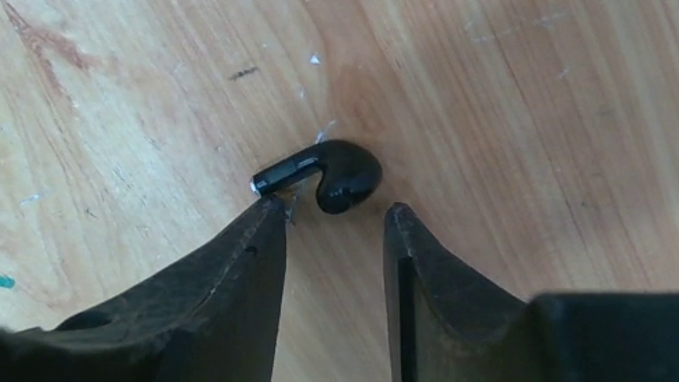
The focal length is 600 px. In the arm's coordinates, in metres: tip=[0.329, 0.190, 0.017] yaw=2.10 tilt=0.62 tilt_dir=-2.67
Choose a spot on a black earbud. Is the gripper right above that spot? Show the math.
Black earbud: pixel (347, 165)
Spot straight below the gripper: (332, 212)
Offset right in the image ≈ 0.005 m
Offset up in the image ≈ 0.012 m
Image right, in the arm's axes = (cos(yaw), sin(yaw)) = (cos(2.10), sin(2.10)) = (-0.505, 0.863)
Image up, in the arm's axes = (-sin(yaw), cos(yaw)) = (-0.863, -0.505)
Move = offset right · image right + offset up · image up = 0.005 · (-0.505, 0.863) + 0.012 · (-0.863, -0.505) = (-0.013, -0.002) m
Target = tip + move = (0.329, 0.190) + (-0.013, -0.002) = (0.316, 0.188) m
Length of the move = √((-0.013)² + (-0.002)²) = 0.013 m
Lined up (within 0.02 m)? 0.013 < 0.02, so yes
